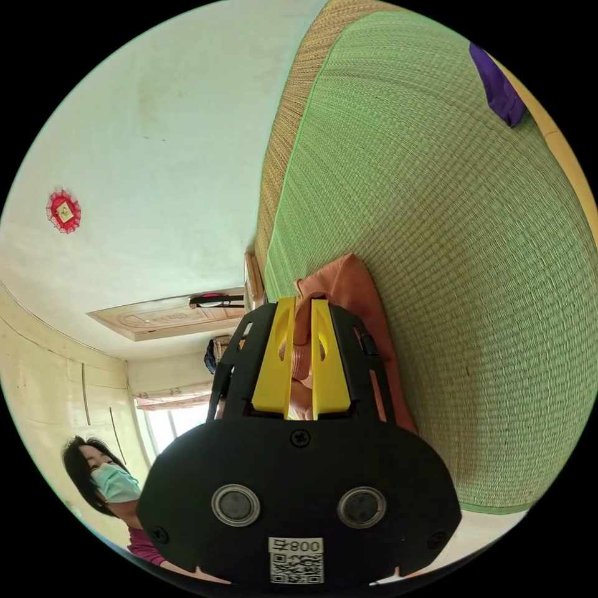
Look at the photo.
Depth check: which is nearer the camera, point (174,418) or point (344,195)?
point (344,195)
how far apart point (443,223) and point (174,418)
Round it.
15 feet
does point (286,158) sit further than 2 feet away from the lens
nope
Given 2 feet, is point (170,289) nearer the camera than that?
nope
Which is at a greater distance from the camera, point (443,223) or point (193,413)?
point (193,413)
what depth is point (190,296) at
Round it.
5 feet
